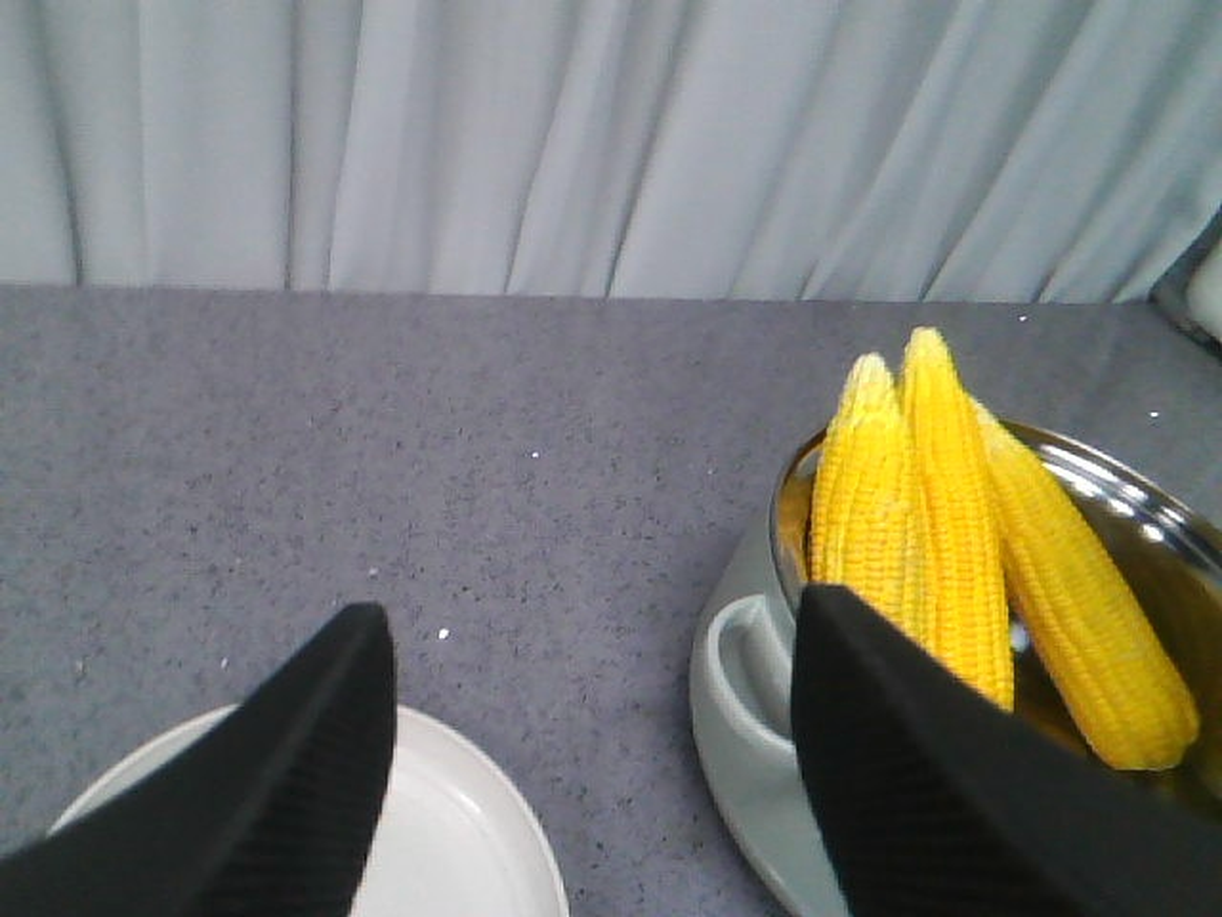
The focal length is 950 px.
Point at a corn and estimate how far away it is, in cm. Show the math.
Position in the image: (1127, 696)
Opposite edges: (1022, 618), (1113, 566)
Span in pixels = √((1113 − 1022)² + (618 − 566)²) = 105 px
Actual span ≈ 4.5 cm
Depth = focal length × actual span ÷ span in pixels = 950 × 4.5 ÷ 105 = 40.7 cm
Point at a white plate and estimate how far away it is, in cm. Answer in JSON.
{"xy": [461, 845], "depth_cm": 38.8}
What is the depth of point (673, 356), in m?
0.708
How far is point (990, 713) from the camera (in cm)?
8.8
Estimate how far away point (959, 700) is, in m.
0.090
